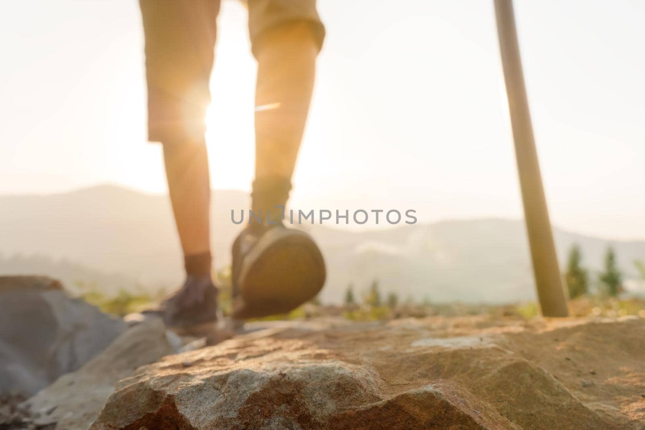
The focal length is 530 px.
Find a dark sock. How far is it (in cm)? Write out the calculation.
Pixel: (269, 199)
Edges: (256, 227), (278, 176)
Size in the image = √((278 − 256)² + (227 − 176)²) = 56 px
True size ≈ 8.8 cm
Depth = focal length × true size ÷ size in the image = 530 × 8.8 ÷ 56 = 83.3 cm
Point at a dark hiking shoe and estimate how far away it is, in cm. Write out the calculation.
Pixel: (274, 271)
Edges: (233, 306), (313, 239)
Size in the image = √((313 − 233)² + (306 − 239)²) = 104 px
True size ≈ 15.2 cm
Depth = focal length × true size ÷ size in the image = 530 × 15.2 ÷ 104 = 77.5 cm
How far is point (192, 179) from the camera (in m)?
0.896
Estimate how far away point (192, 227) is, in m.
0.928
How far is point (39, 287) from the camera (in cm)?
83.5
